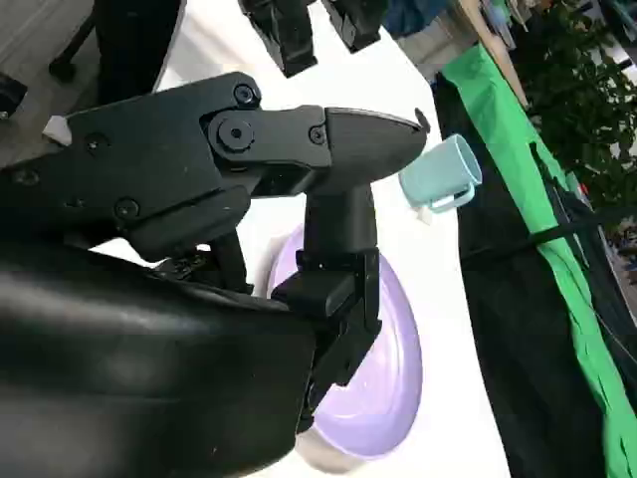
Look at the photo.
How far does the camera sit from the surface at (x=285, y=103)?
Around 0.408 metres.

